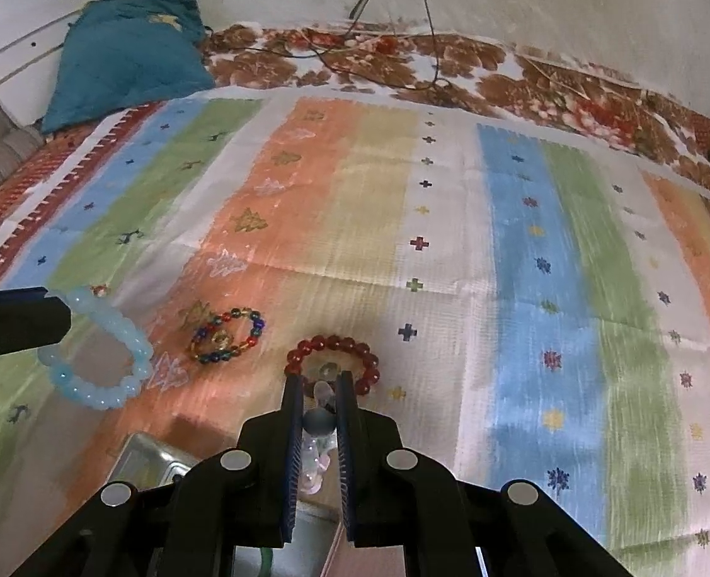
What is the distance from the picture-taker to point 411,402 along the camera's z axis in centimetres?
29.1

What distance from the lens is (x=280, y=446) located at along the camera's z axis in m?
0.083

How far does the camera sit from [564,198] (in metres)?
0.480

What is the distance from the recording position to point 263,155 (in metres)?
0.512

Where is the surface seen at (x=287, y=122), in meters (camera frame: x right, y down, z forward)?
(-0.105, -0.268, 0.578)

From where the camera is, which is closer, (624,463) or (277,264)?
(624,463)

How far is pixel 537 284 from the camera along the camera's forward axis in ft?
1.223

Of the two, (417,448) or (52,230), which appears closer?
(417,448)

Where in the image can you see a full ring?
(99, 353)

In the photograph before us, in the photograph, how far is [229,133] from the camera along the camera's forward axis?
1.838 feet

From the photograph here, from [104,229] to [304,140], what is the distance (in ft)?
1.015

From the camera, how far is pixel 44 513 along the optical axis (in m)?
0.192

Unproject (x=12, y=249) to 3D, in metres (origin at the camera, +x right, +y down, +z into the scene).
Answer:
(-0.487, -0.060, 0.392)

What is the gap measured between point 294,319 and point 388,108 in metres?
0.450

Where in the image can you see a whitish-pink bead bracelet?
[317, 450]

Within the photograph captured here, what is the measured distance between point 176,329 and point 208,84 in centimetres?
59.8

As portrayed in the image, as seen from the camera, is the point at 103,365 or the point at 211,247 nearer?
the point at 103,365

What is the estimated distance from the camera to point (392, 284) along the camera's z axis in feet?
1.217

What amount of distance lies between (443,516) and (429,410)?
0.234 meters
